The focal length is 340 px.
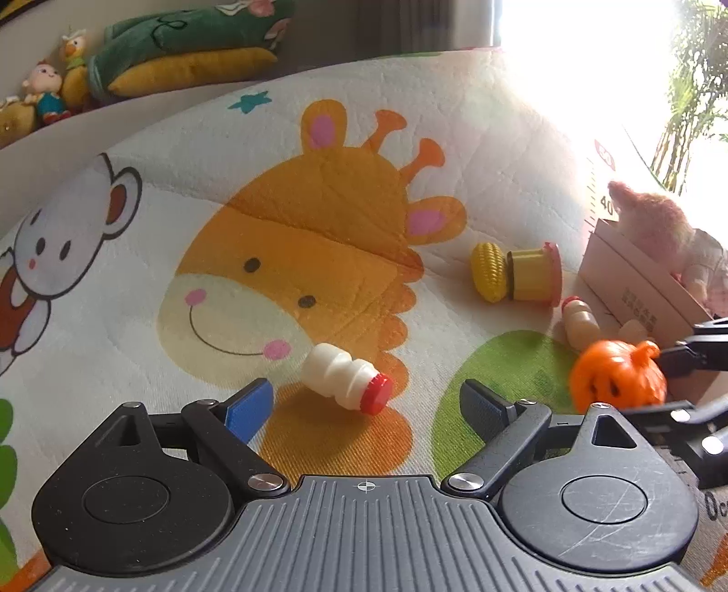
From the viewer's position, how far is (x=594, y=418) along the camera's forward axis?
0.08m

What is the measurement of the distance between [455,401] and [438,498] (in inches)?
5.13

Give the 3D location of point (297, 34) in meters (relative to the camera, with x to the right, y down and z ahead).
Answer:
(-0.202, -0.771, 0.751)

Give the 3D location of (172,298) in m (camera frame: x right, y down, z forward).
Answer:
(-0.159, -0.002, 0.246)

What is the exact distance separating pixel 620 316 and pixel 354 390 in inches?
10.24

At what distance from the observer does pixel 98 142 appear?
0.58 metres

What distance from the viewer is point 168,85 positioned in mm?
601

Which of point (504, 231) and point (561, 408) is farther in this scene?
point (504, 231)

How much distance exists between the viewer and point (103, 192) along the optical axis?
0.25 m

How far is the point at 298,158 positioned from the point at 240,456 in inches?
10.24

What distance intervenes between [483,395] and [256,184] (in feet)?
0.81

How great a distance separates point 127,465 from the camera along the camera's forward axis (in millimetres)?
55

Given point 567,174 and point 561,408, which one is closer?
point 561,408

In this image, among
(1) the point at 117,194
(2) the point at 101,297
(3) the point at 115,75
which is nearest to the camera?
(2) the point at 101,297

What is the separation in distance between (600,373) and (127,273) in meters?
0.35

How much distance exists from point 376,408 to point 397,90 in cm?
29.7

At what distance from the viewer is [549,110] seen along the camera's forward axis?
34.3 cm

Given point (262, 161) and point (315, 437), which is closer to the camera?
point (315, 437)

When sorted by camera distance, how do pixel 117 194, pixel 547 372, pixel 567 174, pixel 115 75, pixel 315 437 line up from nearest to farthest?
pixel 315 437 → pixel 547 372 → pixel 117 194 → pixel 567 174 → pixel 115 75

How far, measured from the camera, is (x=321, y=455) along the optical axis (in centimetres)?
14.6

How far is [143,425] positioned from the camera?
0.239 feet

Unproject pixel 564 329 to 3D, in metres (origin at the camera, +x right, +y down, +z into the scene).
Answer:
(0.158, 0.023, 0.239)

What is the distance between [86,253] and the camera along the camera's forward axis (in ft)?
0.79
